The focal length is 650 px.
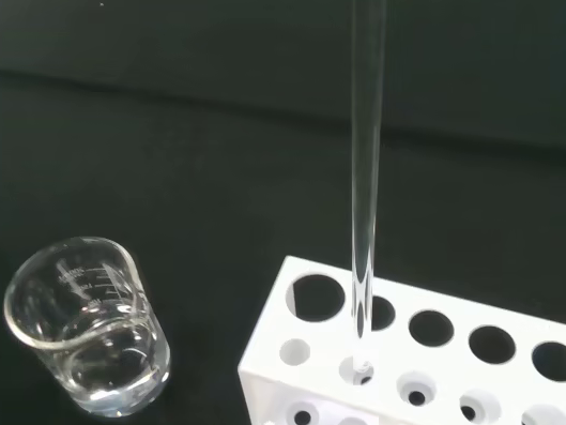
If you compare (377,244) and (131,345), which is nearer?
(131,345)

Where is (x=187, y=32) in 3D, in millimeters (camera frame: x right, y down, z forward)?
(-95, -179, 652)

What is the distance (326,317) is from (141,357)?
0.109m

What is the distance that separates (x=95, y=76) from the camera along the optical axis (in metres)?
0.618

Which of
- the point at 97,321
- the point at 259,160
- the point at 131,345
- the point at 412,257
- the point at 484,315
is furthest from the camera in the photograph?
the point at 259,160

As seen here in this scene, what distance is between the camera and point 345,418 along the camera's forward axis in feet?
1.252

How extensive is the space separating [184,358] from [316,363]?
0.134 m

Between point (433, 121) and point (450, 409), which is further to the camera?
point (433, 121)

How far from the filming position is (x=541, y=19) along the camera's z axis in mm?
620

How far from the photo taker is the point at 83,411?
0.402 m

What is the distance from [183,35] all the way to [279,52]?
103 mm

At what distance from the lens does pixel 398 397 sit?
30.2 centimetres

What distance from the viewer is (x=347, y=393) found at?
0.304m

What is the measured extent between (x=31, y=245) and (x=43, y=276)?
14.0cm

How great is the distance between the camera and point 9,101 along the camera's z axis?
0.604 metres

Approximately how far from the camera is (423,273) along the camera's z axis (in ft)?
1.470

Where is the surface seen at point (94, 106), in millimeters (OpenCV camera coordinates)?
(-170, -96, 590)

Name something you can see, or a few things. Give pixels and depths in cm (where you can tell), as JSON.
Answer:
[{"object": "glass rod", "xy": [366, 147]}, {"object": "rack", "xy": [307, 388], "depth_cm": 30.8}]
